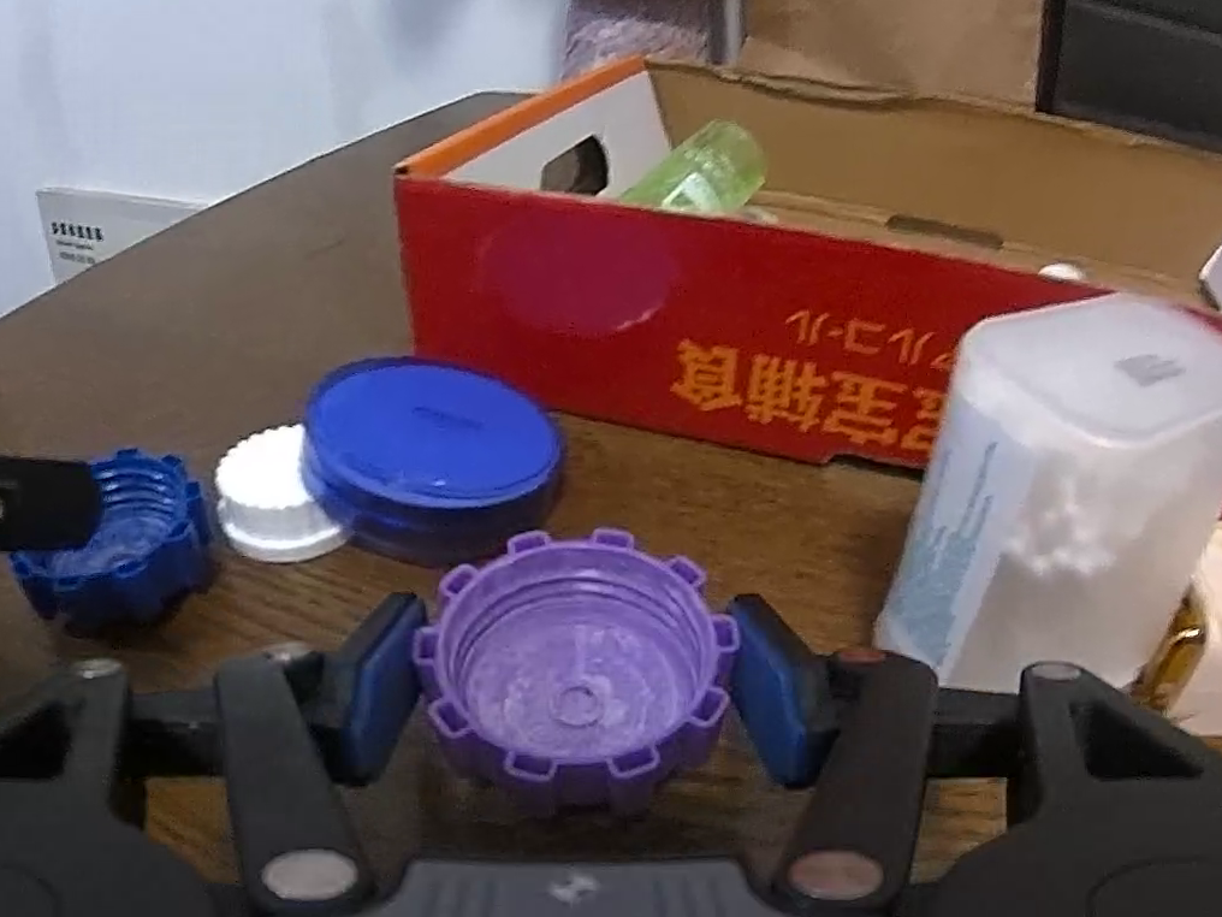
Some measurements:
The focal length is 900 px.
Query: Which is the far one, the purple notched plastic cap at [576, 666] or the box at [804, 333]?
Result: the box
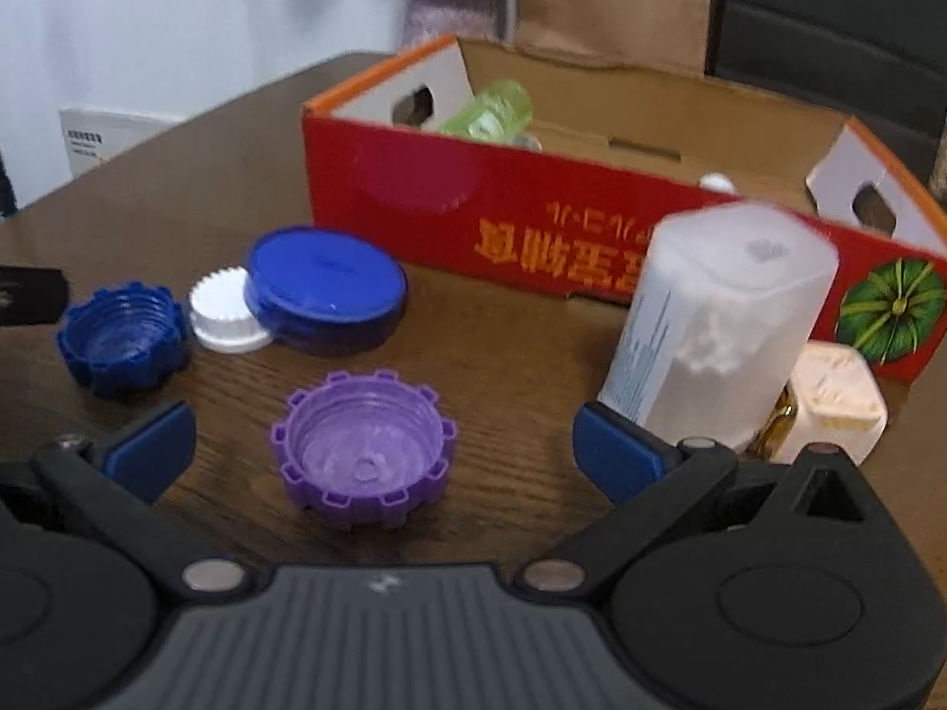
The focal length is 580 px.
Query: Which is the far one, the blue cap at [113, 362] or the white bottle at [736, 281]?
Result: the blue cap
